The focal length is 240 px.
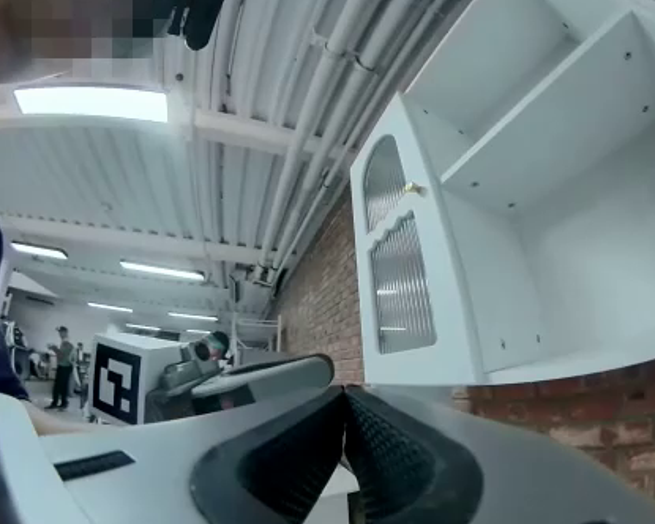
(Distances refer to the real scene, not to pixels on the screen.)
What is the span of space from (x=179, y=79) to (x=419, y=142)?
5.562 feet

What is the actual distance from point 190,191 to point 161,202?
0.452m

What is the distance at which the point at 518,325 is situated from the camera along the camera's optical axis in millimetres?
311

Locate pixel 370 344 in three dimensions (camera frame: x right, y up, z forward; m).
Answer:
(0.092, -0.183, 0.503)

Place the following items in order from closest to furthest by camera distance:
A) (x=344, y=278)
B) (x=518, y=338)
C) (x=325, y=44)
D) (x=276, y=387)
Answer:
(x=276, y=387)
(x=518, y=338)
(x=325, y=44)
(x=344, y=278)

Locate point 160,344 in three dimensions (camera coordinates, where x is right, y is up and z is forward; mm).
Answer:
(-135, -65, 167)

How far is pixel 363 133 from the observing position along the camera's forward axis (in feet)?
4.303

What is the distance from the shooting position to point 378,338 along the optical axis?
0.486m

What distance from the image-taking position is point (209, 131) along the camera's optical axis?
142.0 centimetres

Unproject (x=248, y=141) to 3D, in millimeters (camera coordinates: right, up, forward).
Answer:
(-554, 832, 1527)

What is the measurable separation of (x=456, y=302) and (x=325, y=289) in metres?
1.520

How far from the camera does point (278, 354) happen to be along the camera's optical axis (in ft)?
8.083

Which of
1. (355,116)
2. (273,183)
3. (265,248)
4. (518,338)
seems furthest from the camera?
(265,248)

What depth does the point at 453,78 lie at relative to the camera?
44.9 cm

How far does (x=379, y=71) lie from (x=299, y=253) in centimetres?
199.4

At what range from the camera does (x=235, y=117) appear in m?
1.510

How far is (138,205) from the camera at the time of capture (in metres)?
2.344

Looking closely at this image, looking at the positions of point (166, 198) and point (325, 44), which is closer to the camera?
point (325, 44)

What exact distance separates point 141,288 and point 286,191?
4.078 meters

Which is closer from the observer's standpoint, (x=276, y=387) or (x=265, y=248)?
(x=276, y=387)

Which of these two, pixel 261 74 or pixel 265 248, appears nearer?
pixel 261 74

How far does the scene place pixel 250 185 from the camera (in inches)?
87.20

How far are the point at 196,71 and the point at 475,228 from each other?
1.801 m
